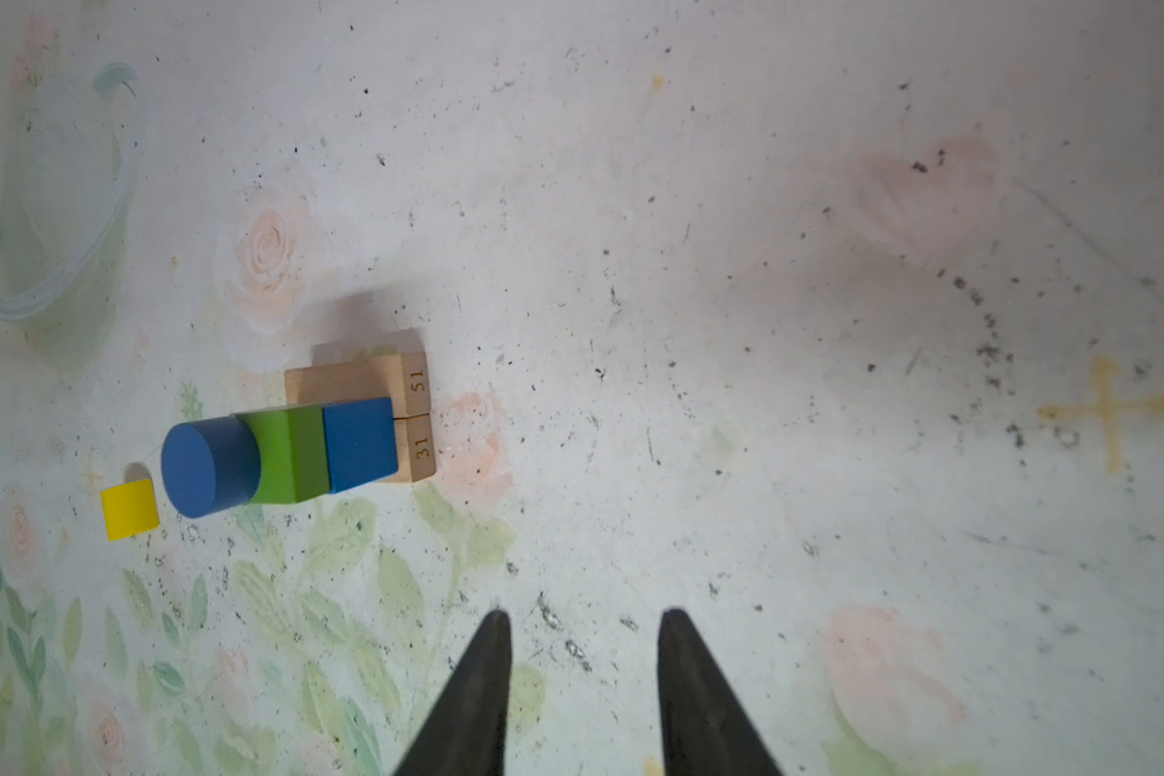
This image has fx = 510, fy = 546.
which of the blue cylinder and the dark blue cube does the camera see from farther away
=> dark blue cube
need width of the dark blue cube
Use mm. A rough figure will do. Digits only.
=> 27
